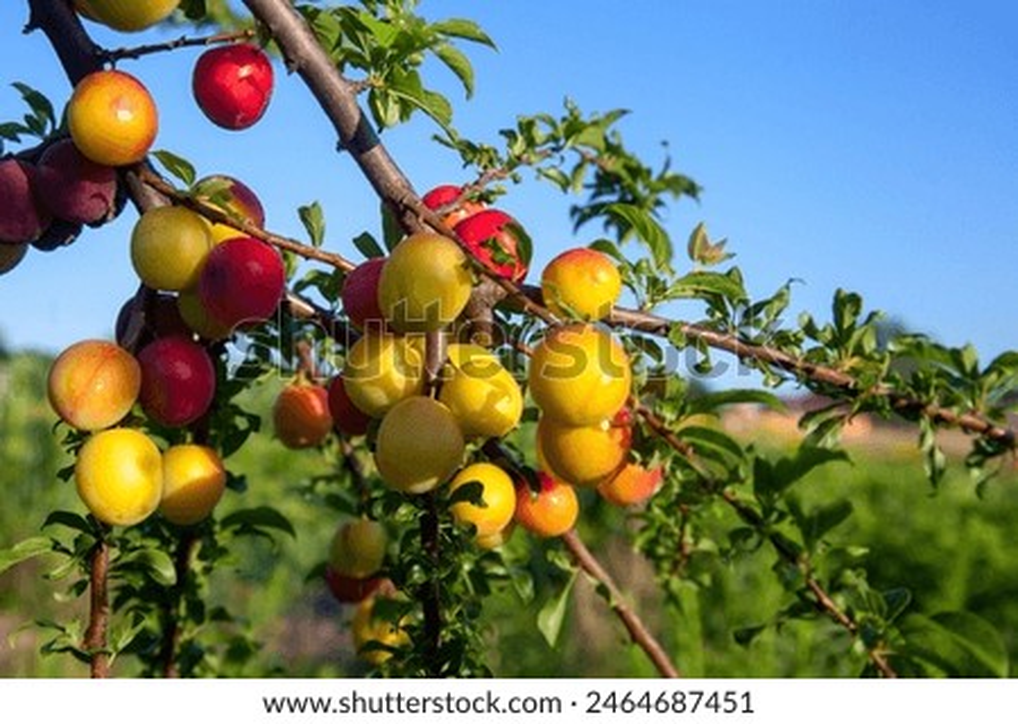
Measured from the camera, the farther of the brown branch at pixel <768, 535> and the reddish-orange plum at pixel <240, 281> is the brown branch.
Between the brown branch at pixel <768, 535> and the reddish-orange plum at pixel <240, 281>, the distance is 229 mm.
In camera coordinates, the mirabelle plum at pixel <580, 374> has a depth of 539 mm.
The spot at <417, 460> appears at a camera distance of 539 mm.
Measured from the camera, the spot at <571, 388> is 542 mm away.
The camera sees the spot at <478, 514> at a depth of 576 mm.
In this image, the depth of the spot at <426, 539> is roughly 573 mm.
